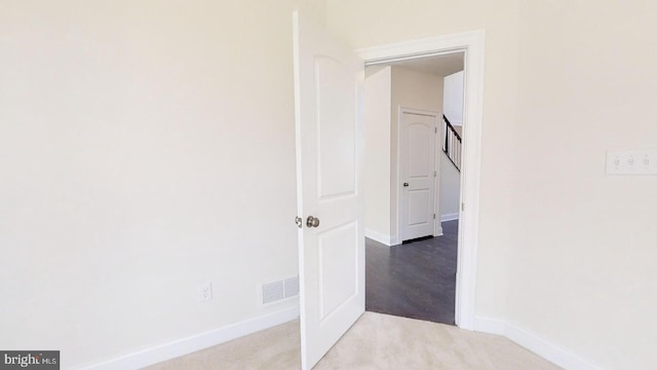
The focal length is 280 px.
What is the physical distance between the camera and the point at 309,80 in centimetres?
161

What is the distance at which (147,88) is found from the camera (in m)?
1.65

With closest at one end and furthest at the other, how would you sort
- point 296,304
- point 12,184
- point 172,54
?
point 12,184 → point 172,54 → point 296,304

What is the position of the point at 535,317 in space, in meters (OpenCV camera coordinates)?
(1.35, 0.86, 1.84)

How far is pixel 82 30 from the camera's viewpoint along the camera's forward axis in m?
1.48

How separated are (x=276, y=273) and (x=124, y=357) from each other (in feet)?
3.29

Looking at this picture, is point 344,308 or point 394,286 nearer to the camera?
point 344,308

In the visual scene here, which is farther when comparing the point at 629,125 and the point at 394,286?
the point at 394,286

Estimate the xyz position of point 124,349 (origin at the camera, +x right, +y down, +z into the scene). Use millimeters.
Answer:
(-1202, 972, 1660)

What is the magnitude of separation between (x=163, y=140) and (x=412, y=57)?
6.03ft

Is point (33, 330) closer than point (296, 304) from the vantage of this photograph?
Yes

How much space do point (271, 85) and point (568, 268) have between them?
2257 millimetres

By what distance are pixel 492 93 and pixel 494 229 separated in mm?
959

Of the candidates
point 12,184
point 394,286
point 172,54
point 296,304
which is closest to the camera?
point 12,184

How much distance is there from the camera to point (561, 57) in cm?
168

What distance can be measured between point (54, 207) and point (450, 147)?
642 centimetres

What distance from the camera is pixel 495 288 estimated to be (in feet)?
6.64

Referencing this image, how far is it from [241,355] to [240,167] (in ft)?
4.04

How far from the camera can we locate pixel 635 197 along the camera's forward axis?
4.61 ft

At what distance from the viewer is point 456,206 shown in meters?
6.02

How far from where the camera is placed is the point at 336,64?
1852 mm

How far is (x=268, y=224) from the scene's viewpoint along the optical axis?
83.4 inches

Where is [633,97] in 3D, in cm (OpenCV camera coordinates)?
(152, -44, 140)
